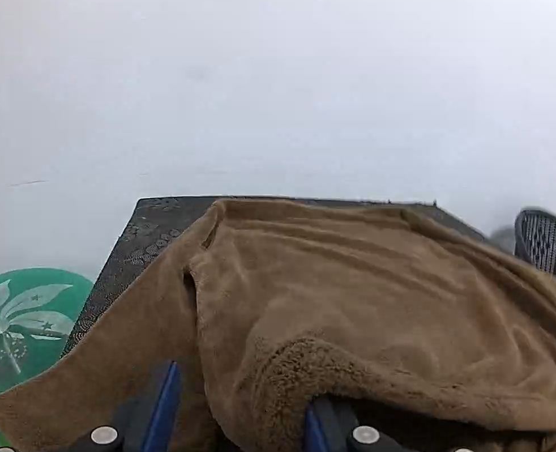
Need to know how much deeper the big white wall located at (269, 62) is than the towel located at (383, 306). -> 359 millimetres
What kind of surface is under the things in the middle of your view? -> A dark surface with a floral pattern
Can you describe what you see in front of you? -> A large piece of soft, fuzzy fabric is draped over a dark patterned surface, with parts of my grippers visible at the bottom. Behind it is a plain, pale wall. A round green item with a pale leaf design is on the left, and part of a dark mesh-like object shows at the right edge.
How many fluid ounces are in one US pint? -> 16 fluid ounces
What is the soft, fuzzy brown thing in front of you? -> A plush cloth, like a towel or blanket
